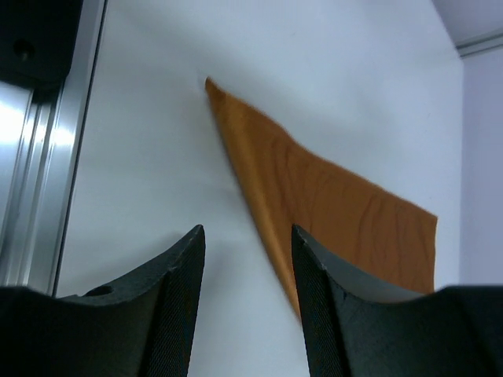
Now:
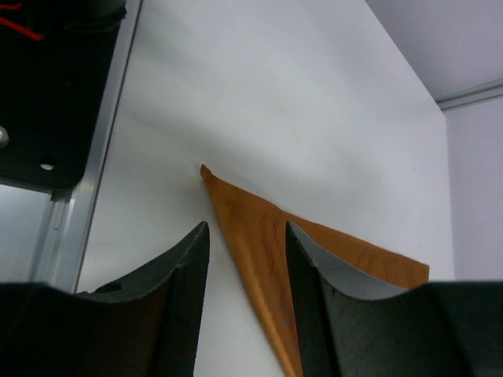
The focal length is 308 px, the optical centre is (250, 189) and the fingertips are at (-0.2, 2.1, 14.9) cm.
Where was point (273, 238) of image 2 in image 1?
[285, 169]
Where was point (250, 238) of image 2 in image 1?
[260, 164]
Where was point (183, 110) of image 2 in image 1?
[184, 12]
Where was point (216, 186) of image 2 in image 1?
[223, 102]
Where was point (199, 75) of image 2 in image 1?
out of view
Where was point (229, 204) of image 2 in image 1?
[237, 124]
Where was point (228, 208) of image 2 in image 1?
[235, 128]
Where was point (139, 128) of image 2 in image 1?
[133, 27]
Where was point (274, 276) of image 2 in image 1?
[285, 209]
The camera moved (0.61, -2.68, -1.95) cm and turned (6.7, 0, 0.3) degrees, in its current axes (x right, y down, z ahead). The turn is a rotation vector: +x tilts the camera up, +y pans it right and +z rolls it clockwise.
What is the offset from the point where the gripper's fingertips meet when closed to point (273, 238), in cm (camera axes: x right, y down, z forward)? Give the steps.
Match in image 1: (285, 169)
Lens distortion: small
Corrected for the turn = (285, 169) rotated by (-6.7, 0, -0.3) degrees = (285, 205)
Parallax in y = 205 - 238 = -33 px
Pixels from centre = 205 - 189 = 16 px
Depth = (focal length × move down - pixels from centre × move ahead) / parallax = (308 × (-2.68) - 16 × (-1.95)) / (-33) = (-825.44 - (-31.2)) / (-33) = -794.24 / (-33) = 24.1 cm
Right of the camera = (x - centre x) × depth / focal length = (273 - 250) × 24.1 / 308 = 1.8 cm
Down from the camera = (y - centre y) × depth / focal length = (238 - 189) × 24.1 / 308 = 3.8 cm
Offset = (right, down, depth) - fingertips = (1.8, 3.8, 24.1) - (-0.2, 2.1, 14.9) = (2.0, 1.7, 9.2) cm
Is that point where the fingertips would close? no
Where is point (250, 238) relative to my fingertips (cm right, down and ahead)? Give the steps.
Match in image 1: (260, 164)
Lens distortion: small
Corrected for the turn = (260, 164) rotated by (-6.7, 0, -0.3) degrees = (260, 200)
Parallax in y = 200 - 238 = -38 px
Pixels from centre = 200 - 189 = 11 px
Depth = (focal length × move down - pixels from centre × move ahead) / parallax = (308 × (-2.68) - 11 × (-1.95)) / (-38) = (-825.44 - (-21.45)) / (-38) = -803.99 / (-38) = 21.2 cm
Right of the camera = (x - centre x) × depth / focal length = (250 - 250) × 21.2 / 308 = 0.0 cm
Down from the camera = (y - centre y) × depth / focal length = (238 - 189) × 21.2 / 308 = 3.4 cm
Offset = (right, down, depth) - fingertips = (0.0, 3.4, 21.2) - (-0.2, 2.1, 14.9) = (0.2, 1.3, 6.3) cm
Is that point where the fingertips would close? no
